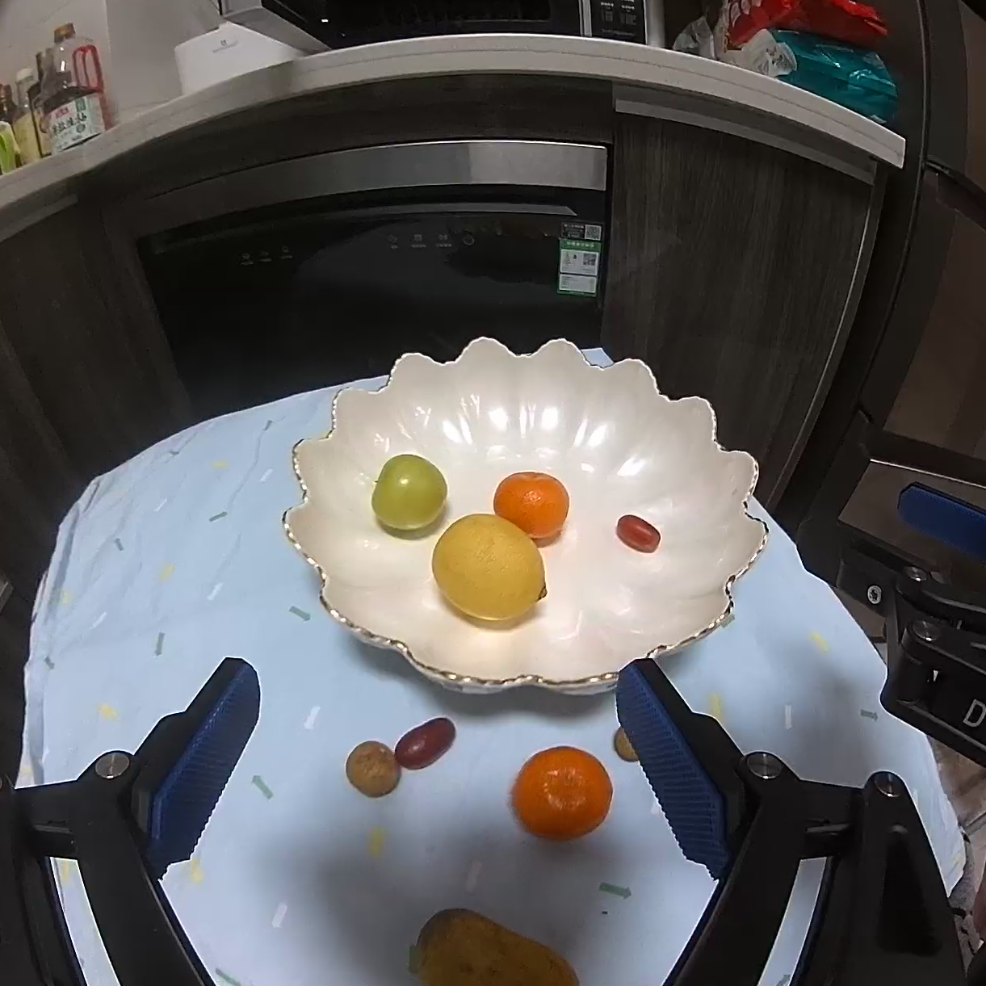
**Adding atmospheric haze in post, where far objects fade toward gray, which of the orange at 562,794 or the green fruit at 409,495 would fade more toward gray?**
the green fruit

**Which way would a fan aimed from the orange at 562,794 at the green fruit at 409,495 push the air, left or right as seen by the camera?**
left

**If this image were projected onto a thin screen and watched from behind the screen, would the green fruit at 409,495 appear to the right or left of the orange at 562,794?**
right

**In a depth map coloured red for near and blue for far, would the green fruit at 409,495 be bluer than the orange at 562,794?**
yes

